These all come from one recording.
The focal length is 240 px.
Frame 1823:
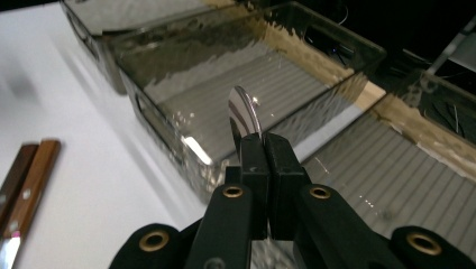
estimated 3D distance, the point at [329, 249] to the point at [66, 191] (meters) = 0.250
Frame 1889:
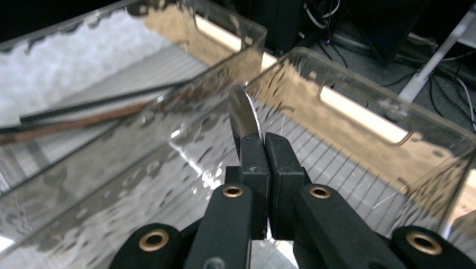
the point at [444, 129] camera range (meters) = 0.176
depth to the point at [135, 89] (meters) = 0.290
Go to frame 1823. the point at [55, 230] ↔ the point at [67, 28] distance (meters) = 0.338
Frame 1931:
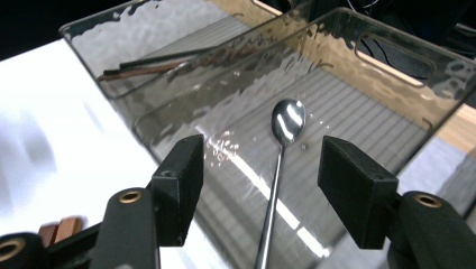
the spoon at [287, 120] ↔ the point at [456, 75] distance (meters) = 0.158
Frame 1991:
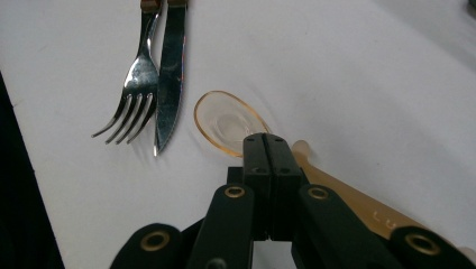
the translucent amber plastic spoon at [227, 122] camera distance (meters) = 0.133
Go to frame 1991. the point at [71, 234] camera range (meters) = 0.118
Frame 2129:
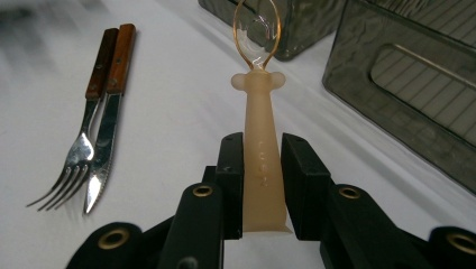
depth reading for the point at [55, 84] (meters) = 0.238
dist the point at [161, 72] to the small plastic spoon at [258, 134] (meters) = 0.171
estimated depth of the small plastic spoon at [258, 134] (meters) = 0.095
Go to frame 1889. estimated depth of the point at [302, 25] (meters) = 1.296
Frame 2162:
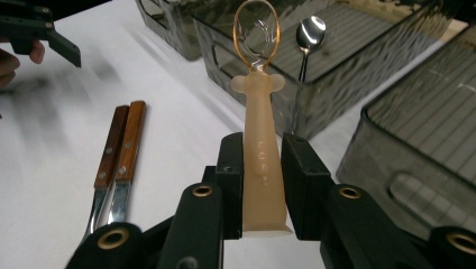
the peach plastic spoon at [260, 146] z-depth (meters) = 0.094
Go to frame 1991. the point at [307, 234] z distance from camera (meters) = 0.062
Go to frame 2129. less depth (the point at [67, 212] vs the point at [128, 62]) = point at [67, 212]
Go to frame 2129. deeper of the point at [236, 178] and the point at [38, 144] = point at [38, 144]
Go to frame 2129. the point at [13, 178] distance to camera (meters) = 0.184
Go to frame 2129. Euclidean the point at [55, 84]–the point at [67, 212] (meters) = 0.141
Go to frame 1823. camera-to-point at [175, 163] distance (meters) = 0.234
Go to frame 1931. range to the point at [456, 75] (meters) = 0.223
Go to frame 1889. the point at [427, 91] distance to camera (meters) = 1.288
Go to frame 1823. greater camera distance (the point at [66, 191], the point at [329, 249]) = point at [66, 191]
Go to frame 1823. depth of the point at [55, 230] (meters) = 0.203
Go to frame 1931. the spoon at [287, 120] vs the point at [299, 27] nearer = spoon at [287, 120]
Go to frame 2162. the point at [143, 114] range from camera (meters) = 0.260
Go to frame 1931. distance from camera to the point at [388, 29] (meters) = 0.248
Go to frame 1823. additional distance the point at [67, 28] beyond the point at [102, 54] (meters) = 0.129
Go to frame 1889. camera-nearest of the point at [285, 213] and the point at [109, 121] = point at [285, 213]
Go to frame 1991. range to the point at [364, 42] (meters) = 0.145
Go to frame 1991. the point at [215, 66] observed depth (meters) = 0.149
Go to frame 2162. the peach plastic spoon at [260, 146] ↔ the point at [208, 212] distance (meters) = 0.041
